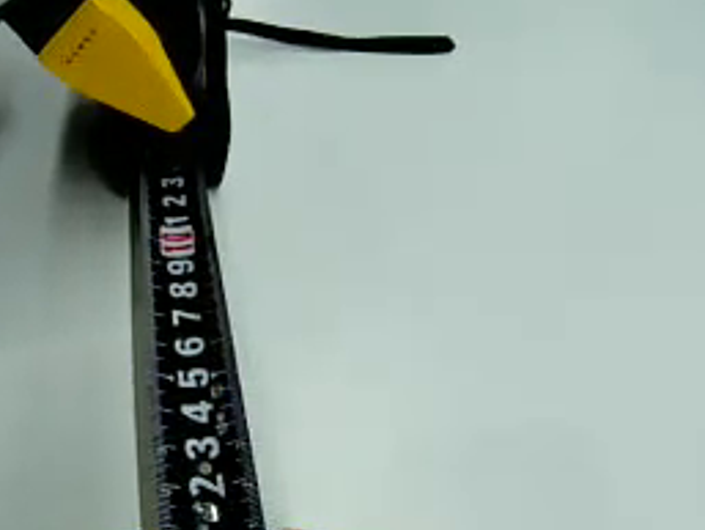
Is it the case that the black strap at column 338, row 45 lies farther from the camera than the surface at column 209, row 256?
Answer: Yes
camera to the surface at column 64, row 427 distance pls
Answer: Somewhere near 13.9 cm.
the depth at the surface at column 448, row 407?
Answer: I'd say 16.8 cm.
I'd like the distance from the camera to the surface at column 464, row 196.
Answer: 23.5 cm.
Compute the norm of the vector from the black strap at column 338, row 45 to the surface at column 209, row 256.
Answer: Straight line: 18.5 cm.
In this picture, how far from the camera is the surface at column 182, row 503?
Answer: It's 11.3 cm away.
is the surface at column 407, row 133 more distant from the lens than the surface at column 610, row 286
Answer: Yes
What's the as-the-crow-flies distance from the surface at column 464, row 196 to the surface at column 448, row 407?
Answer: The distance is about 9.8 cm.
